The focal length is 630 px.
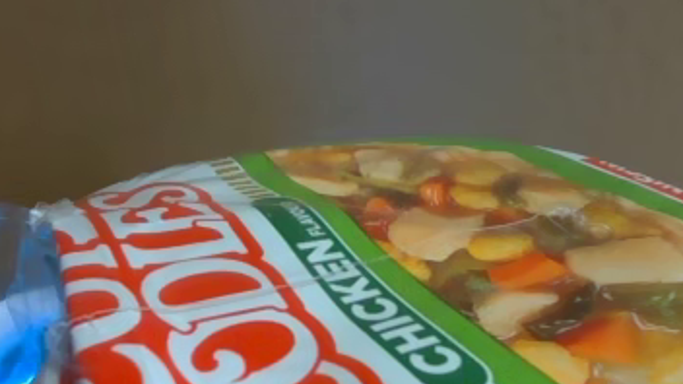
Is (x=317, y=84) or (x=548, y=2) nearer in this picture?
(x=548, y=2)

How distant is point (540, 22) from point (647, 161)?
50mm

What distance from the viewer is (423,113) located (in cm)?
16.5

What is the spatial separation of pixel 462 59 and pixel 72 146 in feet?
0.372

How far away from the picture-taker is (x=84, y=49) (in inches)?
6.65

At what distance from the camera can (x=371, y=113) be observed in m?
0.167

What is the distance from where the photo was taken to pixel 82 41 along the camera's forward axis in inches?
6.61

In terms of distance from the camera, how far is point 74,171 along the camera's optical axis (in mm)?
192

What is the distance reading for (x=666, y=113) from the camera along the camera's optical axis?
0.506 feet

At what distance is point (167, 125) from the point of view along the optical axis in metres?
0.178

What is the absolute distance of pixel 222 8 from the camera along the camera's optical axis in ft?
0.516

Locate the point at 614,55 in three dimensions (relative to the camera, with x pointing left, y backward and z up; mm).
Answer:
(-66, -148, 33)

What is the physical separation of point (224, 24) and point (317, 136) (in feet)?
0.123

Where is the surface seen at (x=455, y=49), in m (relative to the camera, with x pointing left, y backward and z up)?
(-0.028, -0.154, 0.035)

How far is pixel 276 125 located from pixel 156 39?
0.037m

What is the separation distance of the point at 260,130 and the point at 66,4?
56mm

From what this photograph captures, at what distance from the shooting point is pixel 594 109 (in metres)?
0.157

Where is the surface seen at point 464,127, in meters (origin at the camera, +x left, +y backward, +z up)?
(-0.033, -0.165, 0.017)
